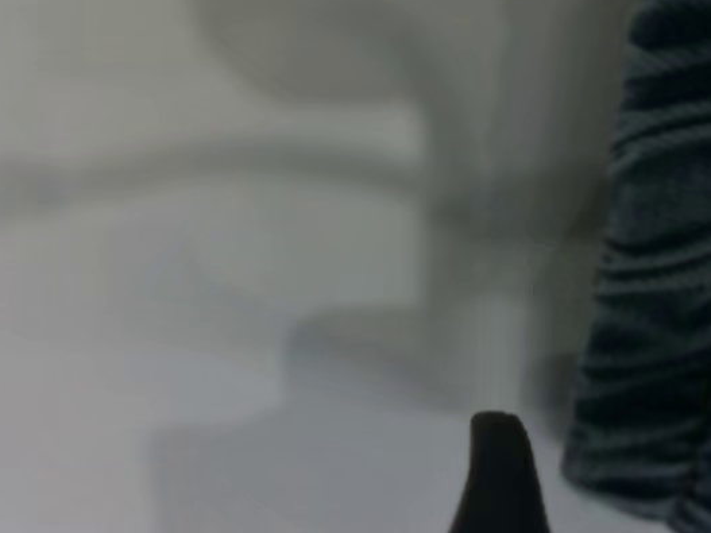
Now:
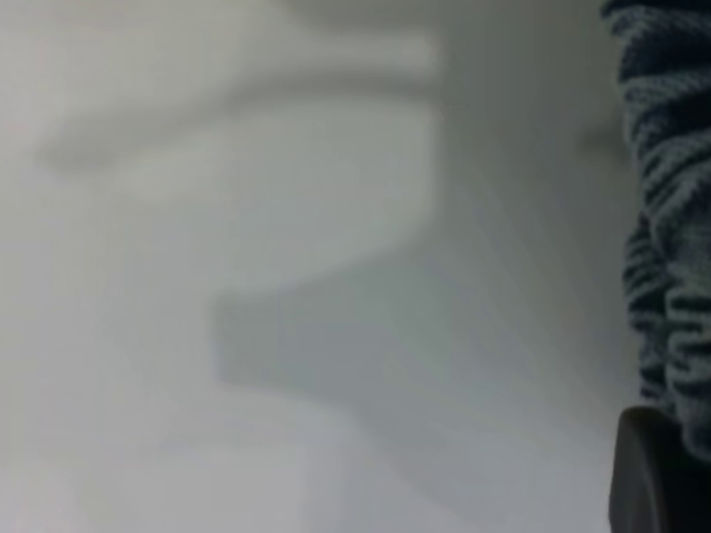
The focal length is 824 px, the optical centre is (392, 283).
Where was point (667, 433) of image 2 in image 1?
on the gripper
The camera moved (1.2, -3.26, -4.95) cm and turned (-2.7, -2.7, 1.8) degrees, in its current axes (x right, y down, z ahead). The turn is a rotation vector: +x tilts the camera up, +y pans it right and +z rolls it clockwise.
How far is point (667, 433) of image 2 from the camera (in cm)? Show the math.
Same point in image 1: it moves with the camera, so can't triangulate
Depth ≈ 11.5 cm
